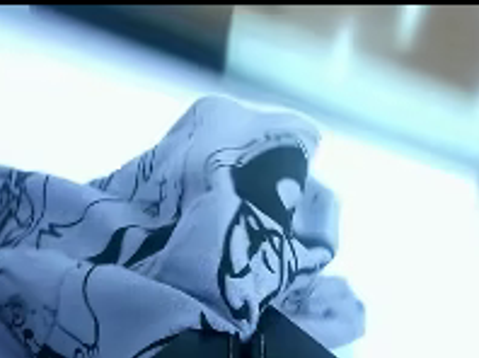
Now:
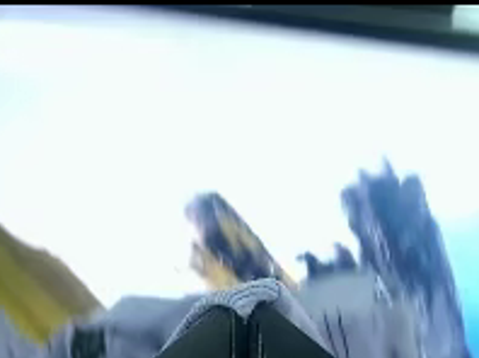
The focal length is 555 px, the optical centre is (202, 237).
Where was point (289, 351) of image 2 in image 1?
on the gripper
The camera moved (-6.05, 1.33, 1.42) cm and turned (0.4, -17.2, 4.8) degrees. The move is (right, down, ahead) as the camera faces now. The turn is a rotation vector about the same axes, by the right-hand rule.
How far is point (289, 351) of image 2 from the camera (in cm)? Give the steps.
In image 1: it moves with the camera, so can't triangulate
Depth by eye: about 12.9 cm
